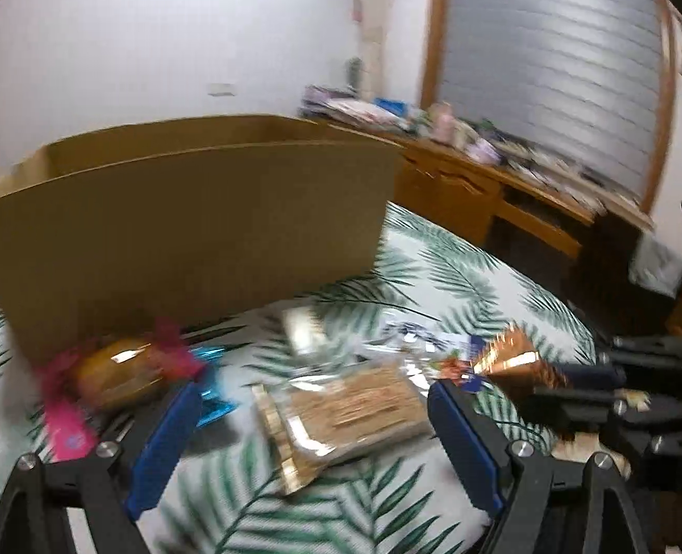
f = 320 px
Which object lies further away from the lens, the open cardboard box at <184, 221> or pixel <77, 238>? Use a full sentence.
Of the open cardboard box at <184, 221> and pixel <77, 238>, the camera is farther from the open cardboard box at <184, 221>.
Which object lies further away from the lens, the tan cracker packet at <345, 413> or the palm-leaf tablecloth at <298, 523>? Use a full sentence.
Of the tan cracker packet at <345, 413> and the palm-leaf tablecloth at <298, 523>, the camera is farther from the tan cracker packet.
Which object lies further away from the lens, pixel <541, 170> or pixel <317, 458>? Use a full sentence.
Of pixel <541, 170> and pixel <317, 458>, the camera is farther from pixel <541, 170>.
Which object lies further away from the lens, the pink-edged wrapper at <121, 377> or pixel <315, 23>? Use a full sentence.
Of the pink-edged wrapper at <121, 377> and pixel <315, 23>, the camera is farther from pixel <315, 23>.
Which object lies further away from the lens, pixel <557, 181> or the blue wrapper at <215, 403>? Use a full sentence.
Of pixel <557, 181> and the blue wrapper at <215, 403>, the camera is farther from pixel <557, 181>.
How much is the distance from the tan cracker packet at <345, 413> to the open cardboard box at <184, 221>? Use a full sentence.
The straight-line distance between the tan cracker packet at <345, 413> and the open cardboard box at <184, 221> is 13.5 cm.
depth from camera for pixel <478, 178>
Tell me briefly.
Measured from the camera, pixel <478, 178> is 129.4 cm away.
